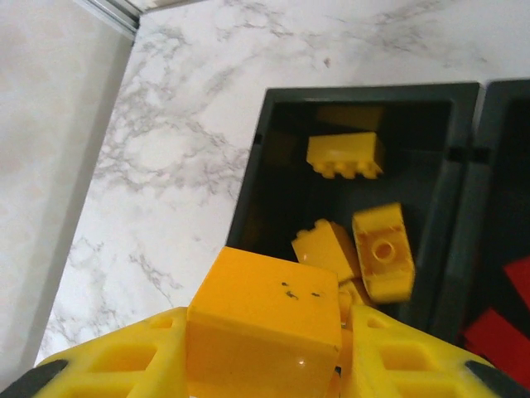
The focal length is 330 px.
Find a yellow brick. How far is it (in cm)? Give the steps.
Location: (325, 246)
Edges: (298, 234), (358, 262)
Span in the image = sqrt((358 - 298)**2 + (262 - 234)**2) = 66 px
Physical span ~ 4.4 cm
Distance from the camera = focal length * physical span / span in the image = 330 * 4.4 / 66 = 22.0 cm
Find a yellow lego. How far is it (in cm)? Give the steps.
Location: (379, 234)
Edges: (374, 208), (394, 301)
Span in the image = sqrt((394 - 374)**2 + (301 - 208)**2) = 95 px
Physical span ~ 5.9 cm
Distance from the camera = focal length * physical span / span in the image = 330 * 5.9 / 95 = 20.5 cm
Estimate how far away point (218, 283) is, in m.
0.082
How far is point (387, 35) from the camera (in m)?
0.259
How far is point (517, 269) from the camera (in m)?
0.158
